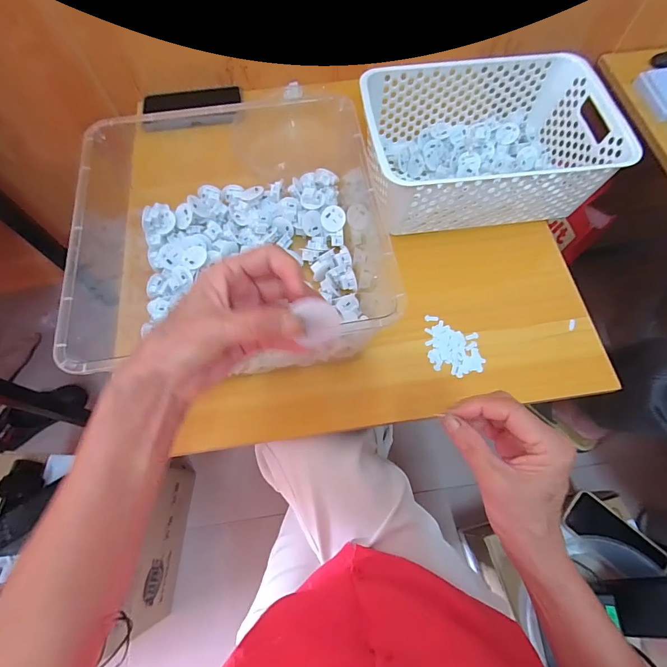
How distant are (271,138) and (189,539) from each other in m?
0.836

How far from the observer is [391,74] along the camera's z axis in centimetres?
50.3

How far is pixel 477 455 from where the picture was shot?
25.6 cm

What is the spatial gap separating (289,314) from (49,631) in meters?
0.226

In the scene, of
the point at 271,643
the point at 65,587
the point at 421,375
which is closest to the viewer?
the point at 65,587

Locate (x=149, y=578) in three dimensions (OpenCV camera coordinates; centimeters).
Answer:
(-33.5, 44.6, 68.0)

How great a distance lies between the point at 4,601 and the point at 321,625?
0.766 feet

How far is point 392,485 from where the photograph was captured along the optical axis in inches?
17.66

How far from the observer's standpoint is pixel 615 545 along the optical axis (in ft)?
1.991

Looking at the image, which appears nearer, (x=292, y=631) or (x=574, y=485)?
(x=292, y=631)

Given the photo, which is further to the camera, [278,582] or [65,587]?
[278,582]

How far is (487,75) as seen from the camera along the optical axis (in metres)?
0.521

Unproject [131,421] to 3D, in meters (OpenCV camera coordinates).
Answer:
(-0.123, 0.054, 0.228)

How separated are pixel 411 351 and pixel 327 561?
258mm

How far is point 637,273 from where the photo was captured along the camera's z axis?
36.57 inches

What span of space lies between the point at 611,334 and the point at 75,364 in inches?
46.76

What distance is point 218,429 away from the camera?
42.8 cm

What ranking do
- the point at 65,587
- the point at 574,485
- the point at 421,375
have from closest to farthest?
1. the point at 65,587
2. the point at 421,375
3. the point at 574,485

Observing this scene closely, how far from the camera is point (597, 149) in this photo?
491mm

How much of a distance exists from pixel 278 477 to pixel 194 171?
455mm

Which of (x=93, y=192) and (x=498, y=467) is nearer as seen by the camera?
(x=498, y=467)

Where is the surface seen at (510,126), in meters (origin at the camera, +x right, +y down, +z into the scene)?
(0.265, -0.309, 0.560)

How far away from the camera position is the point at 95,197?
0.487m
